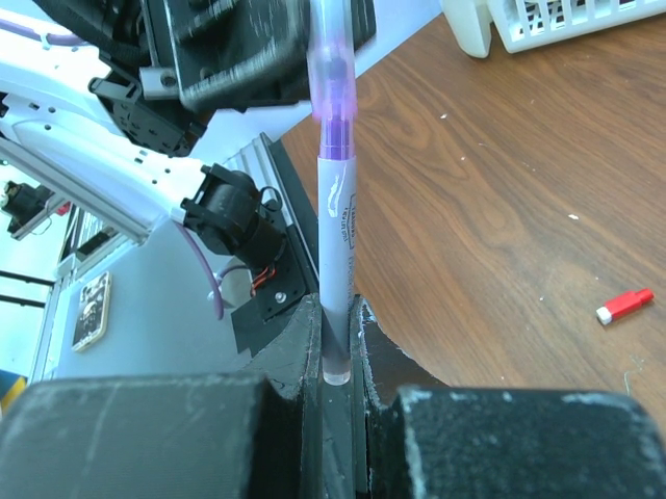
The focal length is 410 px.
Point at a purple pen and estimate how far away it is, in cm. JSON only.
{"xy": [331, 41], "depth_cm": 9.9}
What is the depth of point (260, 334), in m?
0.503
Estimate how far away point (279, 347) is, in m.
0.095
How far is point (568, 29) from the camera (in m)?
0.472
